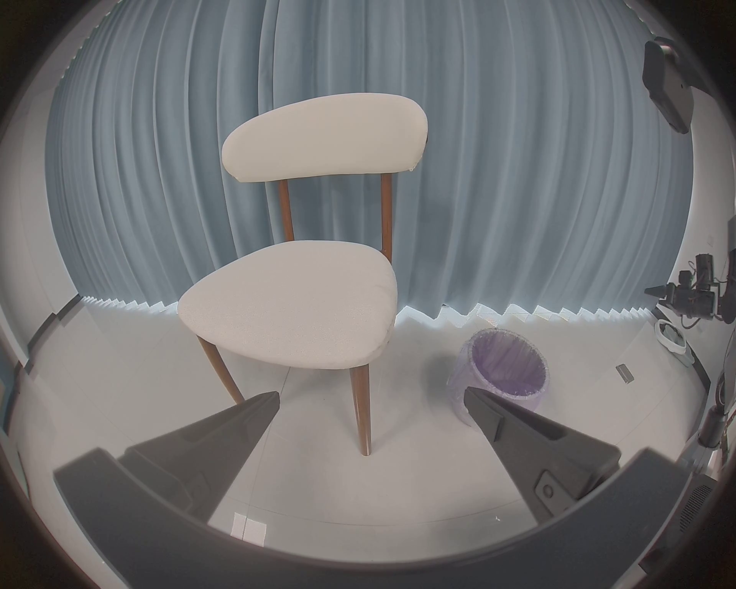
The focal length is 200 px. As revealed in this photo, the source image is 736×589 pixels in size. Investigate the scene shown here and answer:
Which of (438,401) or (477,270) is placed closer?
(438,401)

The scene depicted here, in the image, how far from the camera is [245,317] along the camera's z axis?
0.258 metres

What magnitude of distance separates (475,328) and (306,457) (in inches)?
32.92

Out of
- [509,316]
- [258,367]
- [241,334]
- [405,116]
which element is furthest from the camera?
[509,316]

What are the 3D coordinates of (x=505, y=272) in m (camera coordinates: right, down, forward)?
(0.610, -0.102, 0.771)

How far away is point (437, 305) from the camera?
82.1 cm

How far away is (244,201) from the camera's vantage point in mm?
602

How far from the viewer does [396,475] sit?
15.94 inches

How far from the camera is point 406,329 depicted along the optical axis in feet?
2.813

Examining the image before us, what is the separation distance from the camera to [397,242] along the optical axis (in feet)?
2.219

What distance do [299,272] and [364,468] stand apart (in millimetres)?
521

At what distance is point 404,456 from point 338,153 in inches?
30.31

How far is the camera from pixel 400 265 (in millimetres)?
754

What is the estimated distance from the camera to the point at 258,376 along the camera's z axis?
2.074 feet

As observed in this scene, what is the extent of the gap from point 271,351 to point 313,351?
53mm

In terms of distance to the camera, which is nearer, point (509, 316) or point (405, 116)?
point (405, 116)

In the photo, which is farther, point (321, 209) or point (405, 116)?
point (321, 209)

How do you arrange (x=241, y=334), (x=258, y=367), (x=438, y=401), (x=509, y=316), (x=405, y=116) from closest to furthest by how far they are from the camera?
1. (x=241, y=334)
2. (x=405, y=116)
3. (x=438, y=401)
4. (x=258, y=367)
5. (x=509, y=316)

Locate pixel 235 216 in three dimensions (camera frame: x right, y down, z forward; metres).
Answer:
(-0.488, -0.292, 0.616)

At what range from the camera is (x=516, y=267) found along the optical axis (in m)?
0.726

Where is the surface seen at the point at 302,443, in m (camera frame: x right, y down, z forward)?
(-0.191, 0.429, 0.480)

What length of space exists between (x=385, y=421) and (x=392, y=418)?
2.4 centimetres

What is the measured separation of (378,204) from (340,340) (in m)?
0.559
